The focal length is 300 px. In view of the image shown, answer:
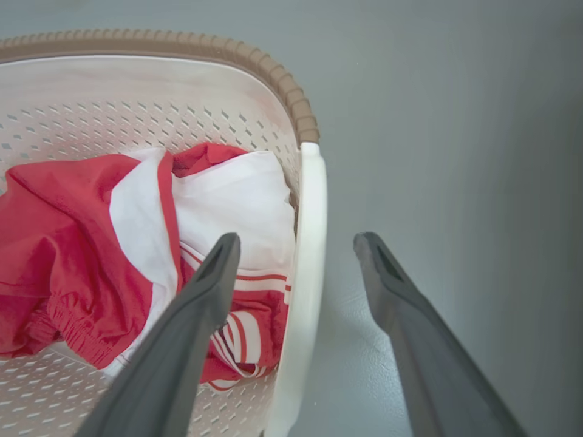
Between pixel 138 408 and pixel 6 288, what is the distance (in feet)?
0.710

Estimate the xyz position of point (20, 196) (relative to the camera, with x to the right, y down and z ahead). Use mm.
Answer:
(-199, -16, 209)

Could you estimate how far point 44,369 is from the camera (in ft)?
0.705

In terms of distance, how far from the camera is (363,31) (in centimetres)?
30.6

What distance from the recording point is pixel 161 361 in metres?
0.063

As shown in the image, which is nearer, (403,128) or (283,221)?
(283,221)

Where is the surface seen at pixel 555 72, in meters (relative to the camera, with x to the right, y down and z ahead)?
(0.246, -0.136, 0.266)

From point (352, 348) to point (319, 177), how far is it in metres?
0.166

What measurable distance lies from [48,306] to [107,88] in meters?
0.154

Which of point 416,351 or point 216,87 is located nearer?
point 416,351

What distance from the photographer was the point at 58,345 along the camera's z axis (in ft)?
0.769

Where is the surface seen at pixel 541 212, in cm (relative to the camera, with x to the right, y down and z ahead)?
(20.1, -0.5, 23.6)

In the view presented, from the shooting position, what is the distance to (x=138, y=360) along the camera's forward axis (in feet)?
0.206

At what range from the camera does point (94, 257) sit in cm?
20.2

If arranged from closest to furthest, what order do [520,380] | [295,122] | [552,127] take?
[295,122]
[520,380]
[552,127]

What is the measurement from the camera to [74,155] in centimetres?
24.6

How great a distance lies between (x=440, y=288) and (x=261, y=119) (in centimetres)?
18.4

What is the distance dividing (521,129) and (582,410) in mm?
219

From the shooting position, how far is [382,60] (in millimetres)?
294

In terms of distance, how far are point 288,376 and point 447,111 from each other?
10.63 inches

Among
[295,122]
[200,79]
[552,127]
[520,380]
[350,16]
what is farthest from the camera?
[350,16]

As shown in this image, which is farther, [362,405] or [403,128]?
[403,128]

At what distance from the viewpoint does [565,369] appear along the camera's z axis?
20.2 cm
